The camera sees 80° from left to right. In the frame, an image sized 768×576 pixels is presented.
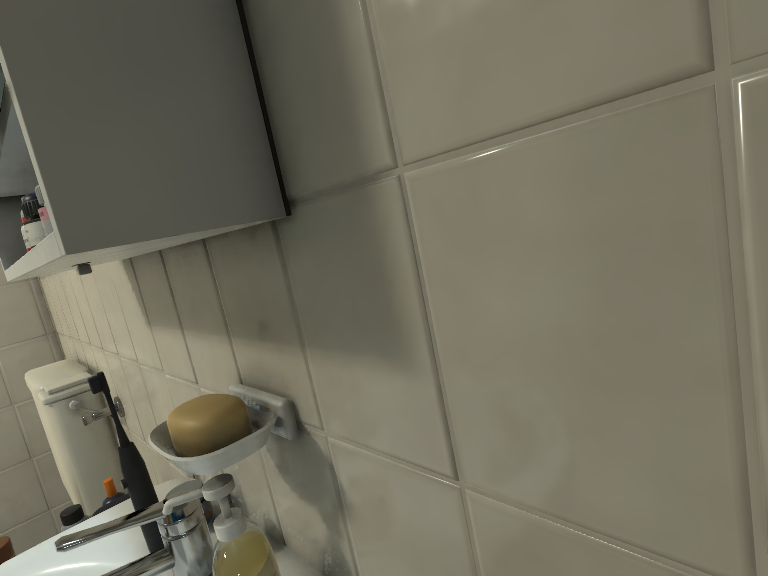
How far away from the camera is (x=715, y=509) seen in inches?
7.34

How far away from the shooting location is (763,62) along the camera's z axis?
0.144 meters

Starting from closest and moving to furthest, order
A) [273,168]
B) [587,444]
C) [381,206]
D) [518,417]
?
[587,444] → [518,417] → [381,206] → [273,168]

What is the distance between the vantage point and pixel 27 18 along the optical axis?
0.817 ft

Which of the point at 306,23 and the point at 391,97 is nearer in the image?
the point at 391,97

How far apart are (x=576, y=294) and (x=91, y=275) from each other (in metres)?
1.032

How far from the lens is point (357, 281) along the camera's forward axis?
31.7 cm

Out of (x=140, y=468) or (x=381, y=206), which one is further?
(x=140, y=468)

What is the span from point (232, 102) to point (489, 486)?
0.309 metres

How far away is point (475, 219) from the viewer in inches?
9.21

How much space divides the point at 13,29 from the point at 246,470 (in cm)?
49.9

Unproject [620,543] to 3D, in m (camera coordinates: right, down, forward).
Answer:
(0.116, 0.125, 0.224)

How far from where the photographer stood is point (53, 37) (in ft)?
0.842

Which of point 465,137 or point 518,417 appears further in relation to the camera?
point 518,417

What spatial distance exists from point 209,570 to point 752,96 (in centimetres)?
62.9

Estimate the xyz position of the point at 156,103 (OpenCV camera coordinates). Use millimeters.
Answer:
(-145, -118, 292)

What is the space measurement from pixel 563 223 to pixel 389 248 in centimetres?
11.3

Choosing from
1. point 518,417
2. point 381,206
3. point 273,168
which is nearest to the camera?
point 518,417

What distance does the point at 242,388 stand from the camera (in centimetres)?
49.5

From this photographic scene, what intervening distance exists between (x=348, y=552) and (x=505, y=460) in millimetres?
251

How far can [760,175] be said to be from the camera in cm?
15.0

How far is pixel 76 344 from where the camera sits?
4.538 ft

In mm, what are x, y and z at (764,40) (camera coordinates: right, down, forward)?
(118, -76, 141)
